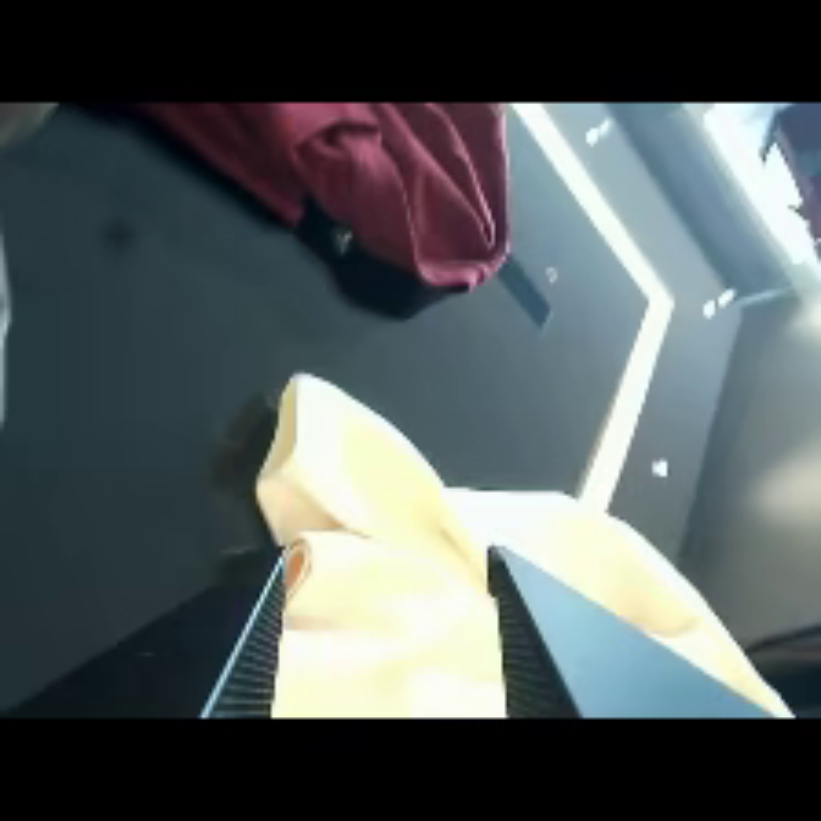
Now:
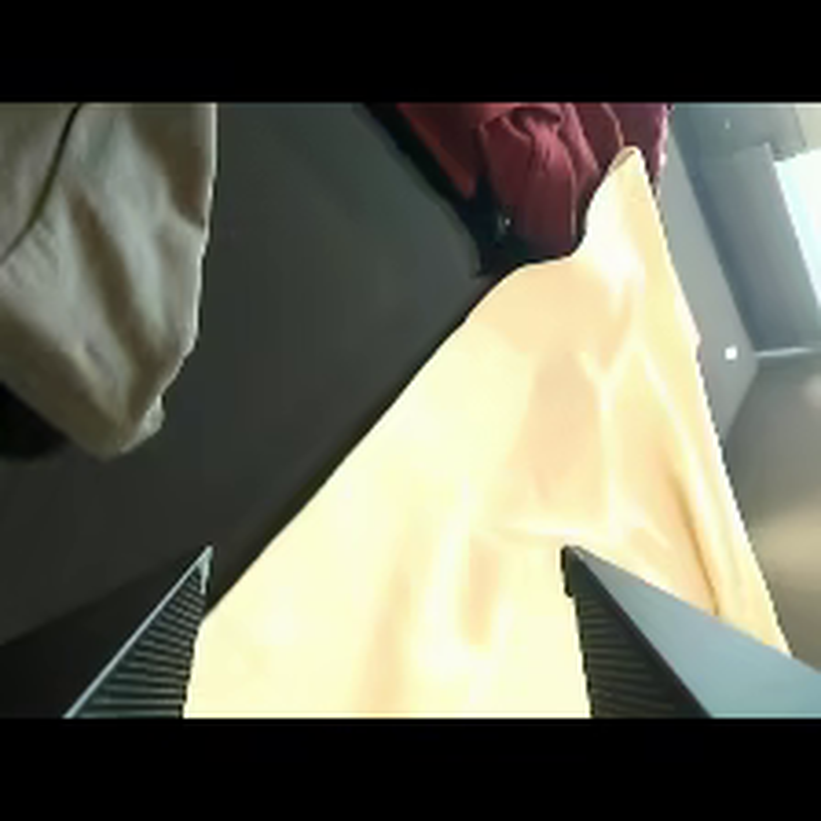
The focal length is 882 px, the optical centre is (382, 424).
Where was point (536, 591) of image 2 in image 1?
[448, 586]
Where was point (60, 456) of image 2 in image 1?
out of view
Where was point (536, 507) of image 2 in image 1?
[432, 504]
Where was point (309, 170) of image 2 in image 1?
[119, 232]
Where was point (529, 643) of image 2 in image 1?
[450, 637]
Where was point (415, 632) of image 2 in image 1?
[319, 651]
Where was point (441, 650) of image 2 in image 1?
[351, 663]
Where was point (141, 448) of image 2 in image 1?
out of view
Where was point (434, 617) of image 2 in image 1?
[337, 633]
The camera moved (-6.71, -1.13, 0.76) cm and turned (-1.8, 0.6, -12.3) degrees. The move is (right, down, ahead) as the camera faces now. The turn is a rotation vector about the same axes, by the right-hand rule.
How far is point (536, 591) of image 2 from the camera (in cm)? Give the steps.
In image 1: (448, 586)
Lens distortion: small
With the camera's turn undone = (448, 586) rotated by (1.8, -0.6, 12.3) degrees = (406, 567)
Shift in x = 406 − 536 = -130 px
Pixels from centre = 406 − 382 = 24 px
Depth = (focal length × move right − pixels from centre × move ahead) ÷ shift = (882 × (-6.71) − 24 × 0.76) ÷ (-130) = (-5918.22 − 18.24) ÷ (-130) = -5936.46 ÷ (-130) = 45.7 cm
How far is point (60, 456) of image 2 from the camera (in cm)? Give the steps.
In image 1: out of view, so can't triangulate
Depth by eye ≈ 28.6 cm
